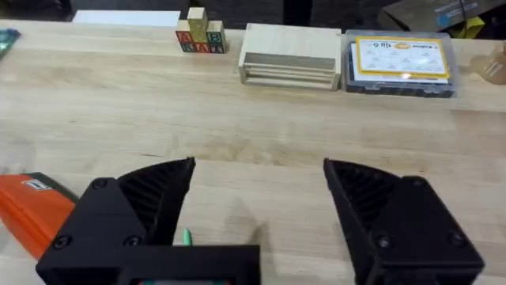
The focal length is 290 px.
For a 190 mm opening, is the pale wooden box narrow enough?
Yep
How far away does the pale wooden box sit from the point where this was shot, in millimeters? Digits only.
535
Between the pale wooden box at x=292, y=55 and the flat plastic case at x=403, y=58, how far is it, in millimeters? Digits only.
206
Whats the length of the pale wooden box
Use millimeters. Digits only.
183
